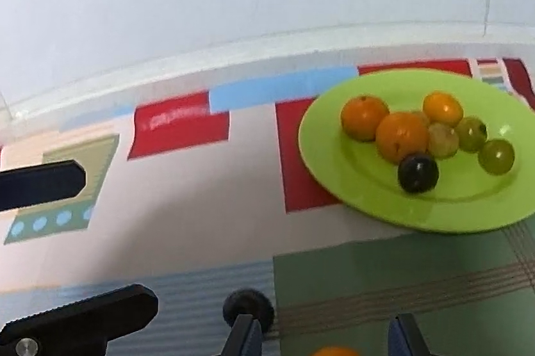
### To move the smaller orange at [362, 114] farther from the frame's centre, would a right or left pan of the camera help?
Left.

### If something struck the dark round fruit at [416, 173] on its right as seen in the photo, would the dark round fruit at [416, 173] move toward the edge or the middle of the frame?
The middle.

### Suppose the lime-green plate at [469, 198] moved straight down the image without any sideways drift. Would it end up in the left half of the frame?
No.

